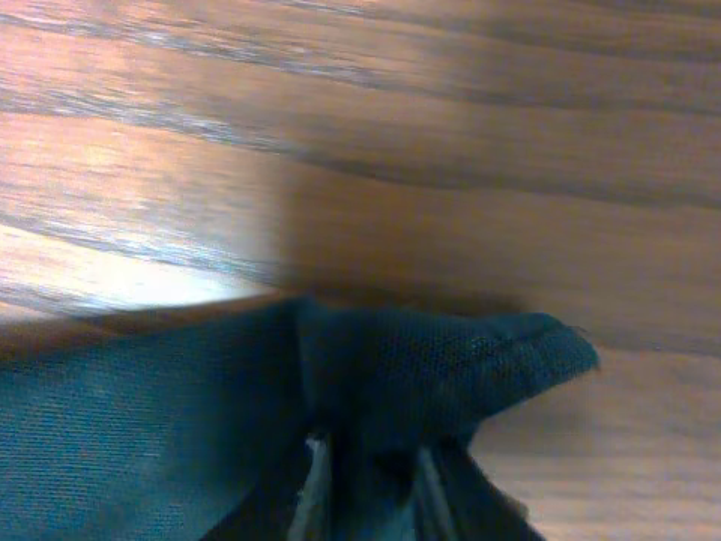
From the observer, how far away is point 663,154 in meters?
0.09

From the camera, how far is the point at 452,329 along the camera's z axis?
0.09 m

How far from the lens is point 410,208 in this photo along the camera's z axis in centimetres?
9.5

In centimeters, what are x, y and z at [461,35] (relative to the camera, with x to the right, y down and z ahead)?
(1.9, -4.4, 9.0)

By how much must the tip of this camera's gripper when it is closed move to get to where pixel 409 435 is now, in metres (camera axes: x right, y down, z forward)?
(0.007, -0.004, -0.005)

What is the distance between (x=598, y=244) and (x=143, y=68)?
93 mm

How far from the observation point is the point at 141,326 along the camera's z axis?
0.10 metres

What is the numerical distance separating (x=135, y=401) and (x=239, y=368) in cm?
2.2

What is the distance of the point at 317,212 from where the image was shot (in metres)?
0.10

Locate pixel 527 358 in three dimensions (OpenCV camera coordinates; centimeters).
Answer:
(3.2, 1.7, 9.3)

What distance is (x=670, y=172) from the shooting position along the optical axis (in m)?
0.09

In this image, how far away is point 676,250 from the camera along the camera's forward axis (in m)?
0.10

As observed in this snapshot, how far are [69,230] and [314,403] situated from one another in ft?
0.19

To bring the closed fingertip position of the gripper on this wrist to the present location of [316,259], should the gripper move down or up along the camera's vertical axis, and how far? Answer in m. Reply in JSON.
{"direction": "up", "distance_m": 0.037}

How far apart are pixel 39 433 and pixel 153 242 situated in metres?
0.04

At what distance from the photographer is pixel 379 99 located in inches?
3.60

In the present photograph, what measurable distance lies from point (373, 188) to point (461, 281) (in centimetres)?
2.5

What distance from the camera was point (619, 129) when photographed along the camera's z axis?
0.09 meters

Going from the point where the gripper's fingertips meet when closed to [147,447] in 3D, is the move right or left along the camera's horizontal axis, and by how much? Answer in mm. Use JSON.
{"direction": "left", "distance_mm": 45}

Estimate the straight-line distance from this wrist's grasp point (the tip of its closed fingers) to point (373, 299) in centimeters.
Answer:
2.9

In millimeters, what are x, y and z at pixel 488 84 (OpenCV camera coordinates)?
(24, -35, 91)

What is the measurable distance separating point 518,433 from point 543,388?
0.48 inches
